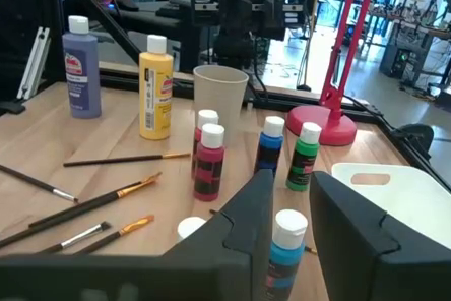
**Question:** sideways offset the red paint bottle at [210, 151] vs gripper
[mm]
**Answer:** Relative to the jaws, the side-to-side position of the red paint bottle at [210, 151] is 76 mm left.

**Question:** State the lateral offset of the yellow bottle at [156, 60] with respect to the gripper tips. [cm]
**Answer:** Measured left/right from the fingertips, the yellow bottle at [156, 60] sits 16.9 cm left.

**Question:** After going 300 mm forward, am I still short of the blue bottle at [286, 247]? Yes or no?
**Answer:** no

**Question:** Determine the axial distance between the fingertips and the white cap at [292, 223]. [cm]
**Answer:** The approach-axis offset between the TCP and the white cap at [292, 223] is 13.3 cm.

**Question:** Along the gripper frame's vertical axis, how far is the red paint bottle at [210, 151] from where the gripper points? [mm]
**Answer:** The up/down offset of the red paint bottle at [210, 151] from the tool axis, in the gripper frame, is 86 mm down.

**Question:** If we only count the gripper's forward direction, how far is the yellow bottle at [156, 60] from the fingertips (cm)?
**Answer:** The along-axis distance from the fingertips to the yellow bottle at [156, 60] works out to 39.8 cm.

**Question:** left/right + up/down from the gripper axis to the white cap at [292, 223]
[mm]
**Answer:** The sideways and vertical offset from the gripper's axis to the white cap at [292, 223] is 11 mm right and 94 mm down.

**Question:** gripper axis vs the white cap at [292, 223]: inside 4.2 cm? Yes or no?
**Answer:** no

